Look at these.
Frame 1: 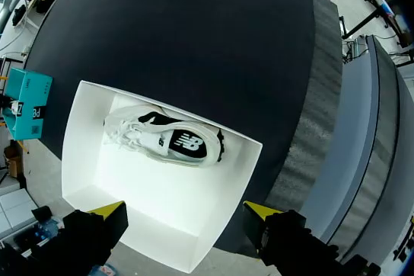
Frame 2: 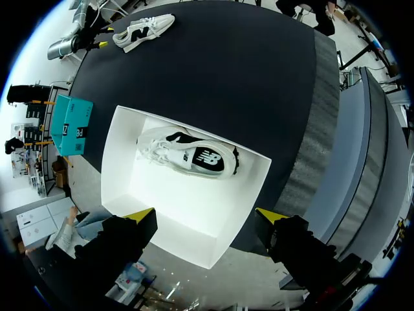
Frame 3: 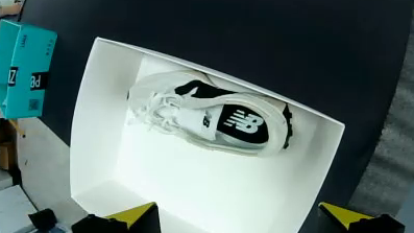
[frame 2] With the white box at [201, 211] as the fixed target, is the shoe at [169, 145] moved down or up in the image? down
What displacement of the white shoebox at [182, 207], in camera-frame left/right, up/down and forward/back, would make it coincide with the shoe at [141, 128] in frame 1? left by 79 mm, then up by 199 mm, then back by 85 mm
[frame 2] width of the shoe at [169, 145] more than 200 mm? no
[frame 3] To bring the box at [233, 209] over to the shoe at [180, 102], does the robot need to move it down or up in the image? up
